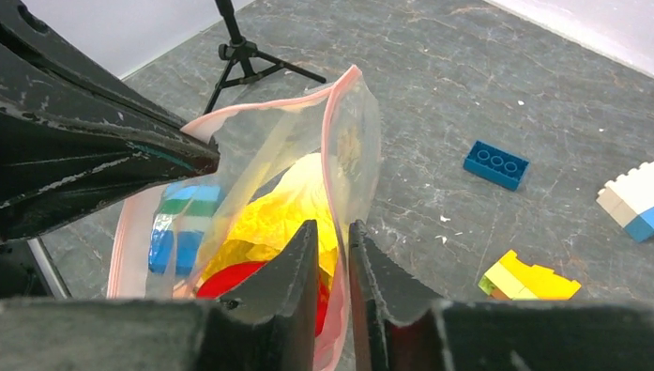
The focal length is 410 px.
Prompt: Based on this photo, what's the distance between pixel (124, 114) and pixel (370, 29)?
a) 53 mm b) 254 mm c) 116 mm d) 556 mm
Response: d) 556 mm

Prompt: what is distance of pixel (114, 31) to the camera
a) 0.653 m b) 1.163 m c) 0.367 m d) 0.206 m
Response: a) 0.653 m

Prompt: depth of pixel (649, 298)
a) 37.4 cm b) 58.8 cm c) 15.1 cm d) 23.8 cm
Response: a) 37.4 cm

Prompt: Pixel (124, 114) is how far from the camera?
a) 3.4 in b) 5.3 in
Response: b) 5.3 in

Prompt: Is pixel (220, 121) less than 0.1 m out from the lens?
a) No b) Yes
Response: a) No

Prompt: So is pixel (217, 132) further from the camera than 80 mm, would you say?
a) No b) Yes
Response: b) Yes

